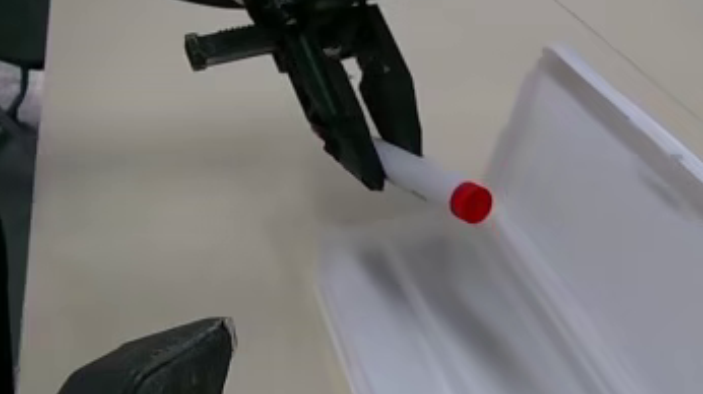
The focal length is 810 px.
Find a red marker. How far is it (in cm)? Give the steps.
Location: (417, 175)
Endpoints: (378, 156), (491, 212)
Size in the image = sqrt((491 - 378)^2 + (212 - 156)^2) = 126 px
True size ≈ 5.5 cm
Depth = focal length * true size / size in the image = 810 * 5.5 / 126 = 35.4 cm
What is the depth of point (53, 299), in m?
0.385
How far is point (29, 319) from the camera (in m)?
0.373
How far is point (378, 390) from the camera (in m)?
0.344
